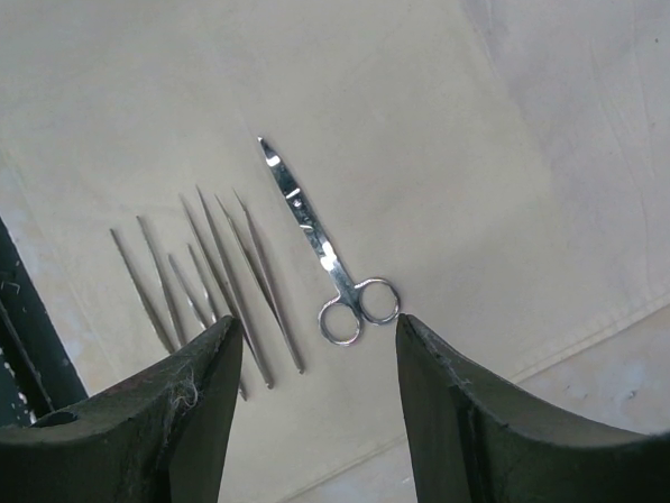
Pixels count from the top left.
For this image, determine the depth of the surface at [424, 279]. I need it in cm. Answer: 29
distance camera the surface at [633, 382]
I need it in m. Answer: 0.28
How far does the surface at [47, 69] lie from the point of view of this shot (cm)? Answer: 31
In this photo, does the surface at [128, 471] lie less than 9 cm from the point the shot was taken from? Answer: Yes.
